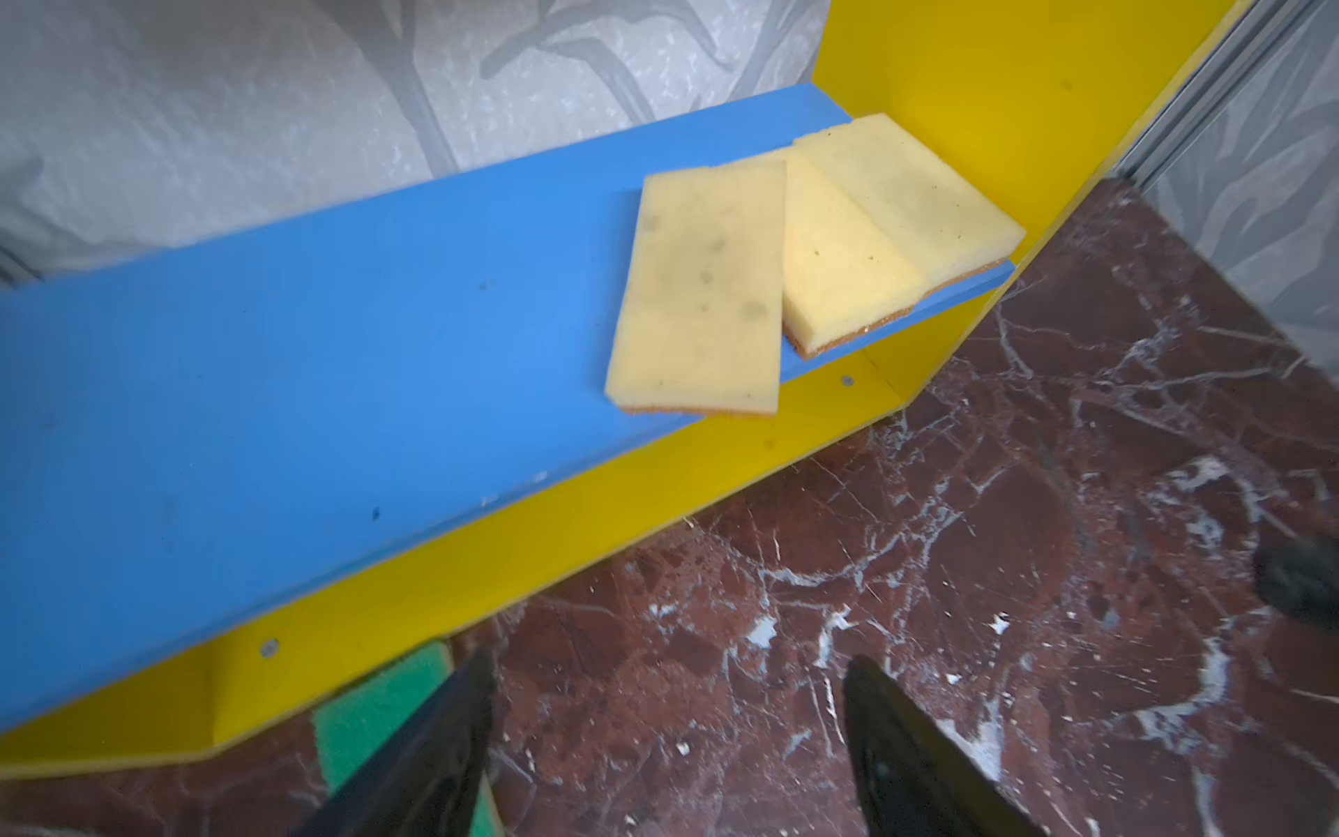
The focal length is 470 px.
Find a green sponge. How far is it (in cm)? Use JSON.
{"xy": [360, 719], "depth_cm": 25.6}
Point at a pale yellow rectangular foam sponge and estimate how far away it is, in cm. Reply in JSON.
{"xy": [694, 358], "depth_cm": 19.3}
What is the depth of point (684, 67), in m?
0.41
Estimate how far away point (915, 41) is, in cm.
27.1
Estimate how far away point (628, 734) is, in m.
0.27
